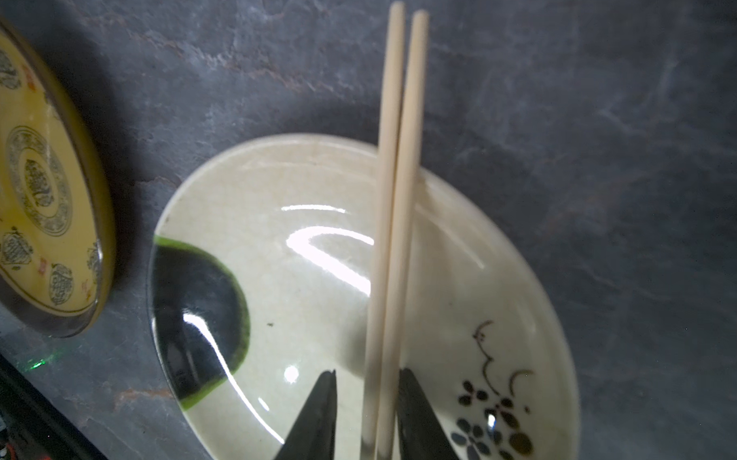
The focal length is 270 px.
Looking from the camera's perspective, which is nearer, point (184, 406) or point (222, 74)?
point (222, 74)

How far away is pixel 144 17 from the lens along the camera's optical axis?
10.2cm

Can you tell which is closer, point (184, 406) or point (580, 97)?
point (580, 97)

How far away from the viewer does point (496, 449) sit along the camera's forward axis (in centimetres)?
8.5

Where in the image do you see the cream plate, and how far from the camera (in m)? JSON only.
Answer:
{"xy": [245, 164], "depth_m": 0.081}

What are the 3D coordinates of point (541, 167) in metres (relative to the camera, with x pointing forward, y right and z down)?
(0.072, 0.046, -0.016)

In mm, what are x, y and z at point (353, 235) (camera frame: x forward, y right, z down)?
(88, -5, 2)

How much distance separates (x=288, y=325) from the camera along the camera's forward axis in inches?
4.25

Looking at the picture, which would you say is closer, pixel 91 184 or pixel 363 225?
pixel 363 225

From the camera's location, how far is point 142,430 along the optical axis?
0.179 meters

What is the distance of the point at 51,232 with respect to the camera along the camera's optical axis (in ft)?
0.496

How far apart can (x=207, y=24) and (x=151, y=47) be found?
0.029 metres

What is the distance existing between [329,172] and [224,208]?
0.043m

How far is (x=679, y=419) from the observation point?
0.076 metres

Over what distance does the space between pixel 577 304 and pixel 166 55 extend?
162mm

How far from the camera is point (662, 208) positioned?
6.7 centimetres

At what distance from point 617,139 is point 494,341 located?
0.186 feet

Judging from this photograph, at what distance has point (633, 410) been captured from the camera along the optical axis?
0.260 ft
